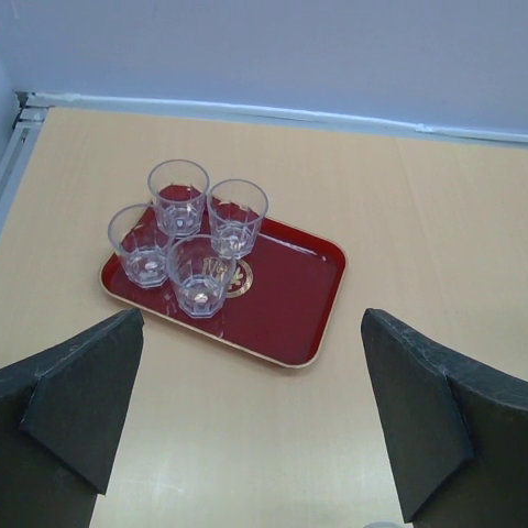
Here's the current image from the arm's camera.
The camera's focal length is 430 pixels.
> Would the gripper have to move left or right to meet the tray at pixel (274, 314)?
Easy: right.
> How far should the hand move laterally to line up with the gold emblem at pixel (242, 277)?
Probably 23 mm to the left.
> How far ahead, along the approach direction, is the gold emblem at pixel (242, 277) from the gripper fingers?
The gold emblem at pixel (242, 277): 213 mm.
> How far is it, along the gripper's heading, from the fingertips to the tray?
Close to 170 mm.
